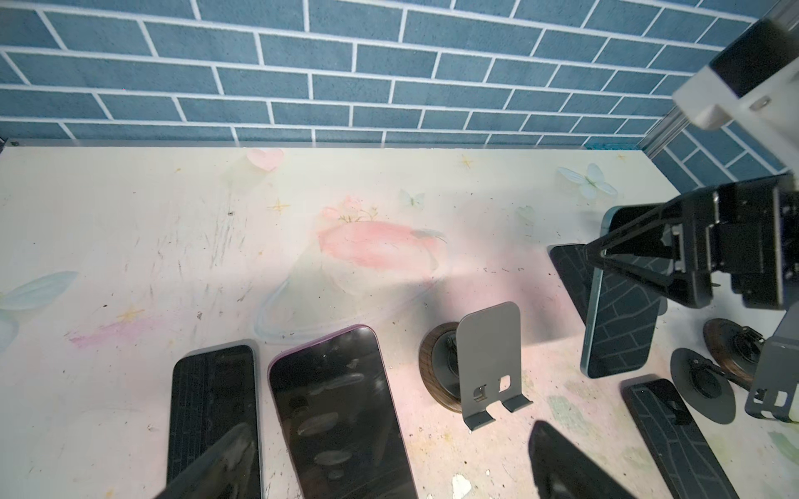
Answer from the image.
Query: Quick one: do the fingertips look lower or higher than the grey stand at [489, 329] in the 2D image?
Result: lower
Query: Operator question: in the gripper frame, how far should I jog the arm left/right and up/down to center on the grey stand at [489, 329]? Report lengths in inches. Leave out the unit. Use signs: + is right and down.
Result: [3.6, 2.6]
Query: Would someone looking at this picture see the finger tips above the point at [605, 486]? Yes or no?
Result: yes
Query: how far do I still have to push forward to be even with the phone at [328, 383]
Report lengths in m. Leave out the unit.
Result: 0.070
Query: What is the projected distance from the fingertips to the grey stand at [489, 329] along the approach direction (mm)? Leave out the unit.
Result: 138
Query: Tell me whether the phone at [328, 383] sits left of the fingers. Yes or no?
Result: yes
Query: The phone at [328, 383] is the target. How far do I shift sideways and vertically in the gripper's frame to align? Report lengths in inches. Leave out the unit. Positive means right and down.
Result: [-1.4, 2.0]
